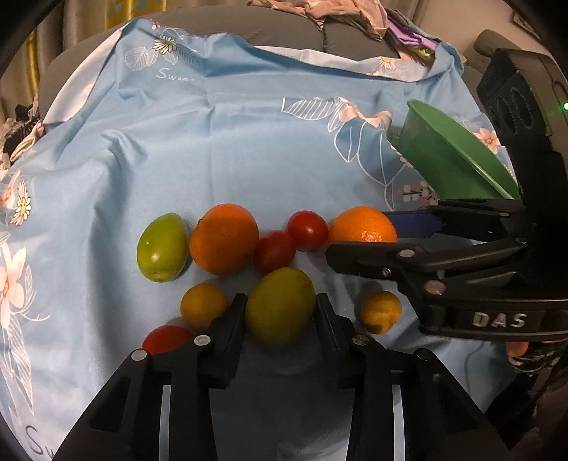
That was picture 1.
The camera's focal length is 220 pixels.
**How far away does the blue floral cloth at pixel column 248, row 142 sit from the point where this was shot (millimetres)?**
about 211 millimeters

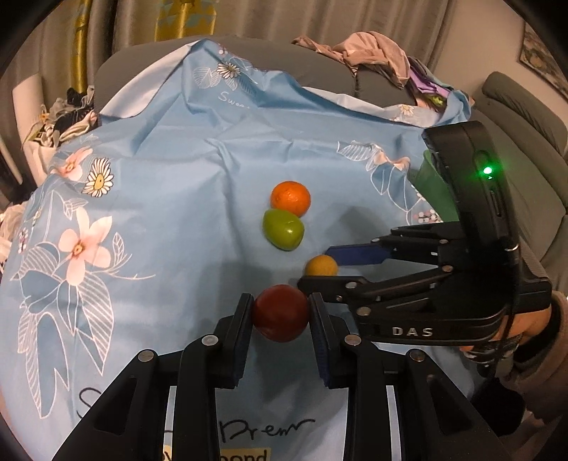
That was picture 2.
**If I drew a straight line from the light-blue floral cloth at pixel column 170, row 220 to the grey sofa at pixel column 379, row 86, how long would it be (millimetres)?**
about 730 millimeters

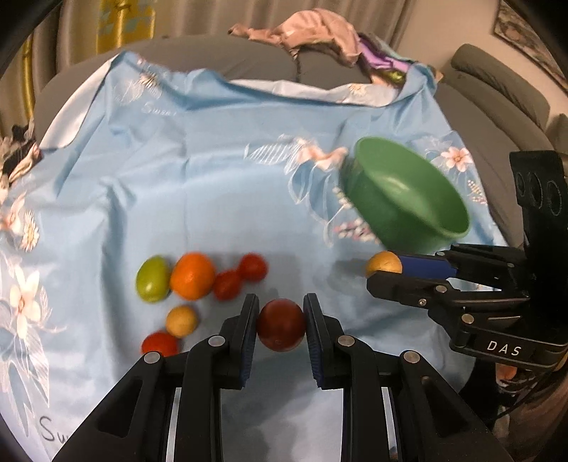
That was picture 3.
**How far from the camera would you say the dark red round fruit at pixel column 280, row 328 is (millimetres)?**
about 99 millimeters

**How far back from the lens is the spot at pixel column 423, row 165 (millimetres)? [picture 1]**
about 180 millimeters

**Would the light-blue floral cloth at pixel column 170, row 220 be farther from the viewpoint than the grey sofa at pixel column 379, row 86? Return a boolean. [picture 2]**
false

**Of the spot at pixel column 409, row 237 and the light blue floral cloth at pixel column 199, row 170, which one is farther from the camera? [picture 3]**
the light blue floral cloth at pixel column 199, row 170

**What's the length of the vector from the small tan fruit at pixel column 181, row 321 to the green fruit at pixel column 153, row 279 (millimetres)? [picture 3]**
about 43 millimeters

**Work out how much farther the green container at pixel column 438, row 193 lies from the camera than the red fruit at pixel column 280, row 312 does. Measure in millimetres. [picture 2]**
about 152 millimeters

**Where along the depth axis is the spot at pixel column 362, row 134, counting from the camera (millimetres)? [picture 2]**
about 459 millimeters

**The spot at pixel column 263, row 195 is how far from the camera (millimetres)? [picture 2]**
about 253 millimeters

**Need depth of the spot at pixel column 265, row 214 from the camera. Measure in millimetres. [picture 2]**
about 204 millimeters

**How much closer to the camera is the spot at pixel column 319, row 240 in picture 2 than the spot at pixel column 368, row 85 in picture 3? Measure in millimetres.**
271 millimeters

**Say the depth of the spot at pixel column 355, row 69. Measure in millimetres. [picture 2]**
about 500 millimeters

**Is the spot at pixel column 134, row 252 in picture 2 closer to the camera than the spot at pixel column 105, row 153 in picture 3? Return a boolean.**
true

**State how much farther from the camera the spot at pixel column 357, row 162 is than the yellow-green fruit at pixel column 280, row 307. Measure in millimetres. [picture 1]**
about 121 millimeters

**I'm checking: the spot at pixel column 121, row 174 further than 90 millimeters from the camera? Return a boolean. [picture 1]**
true

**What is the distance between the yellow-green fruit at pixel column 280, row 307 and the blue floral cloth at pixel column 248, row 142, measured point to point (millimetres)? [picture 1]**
about 180 millimeters

